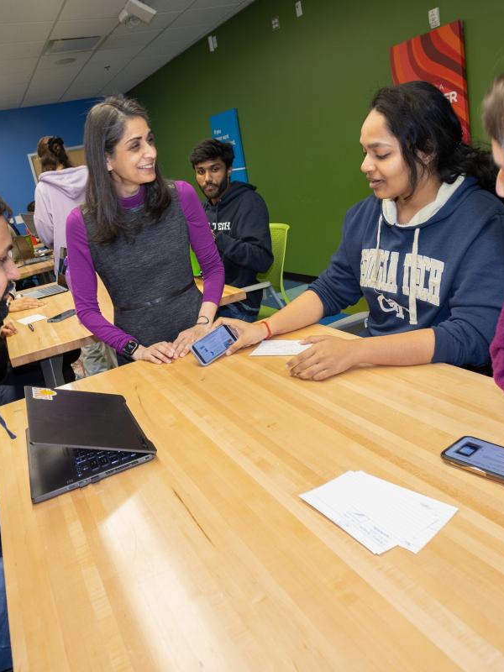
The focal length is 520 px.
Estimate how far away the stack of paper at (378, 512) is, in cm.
81.2
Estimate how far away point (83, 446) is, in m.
1.102
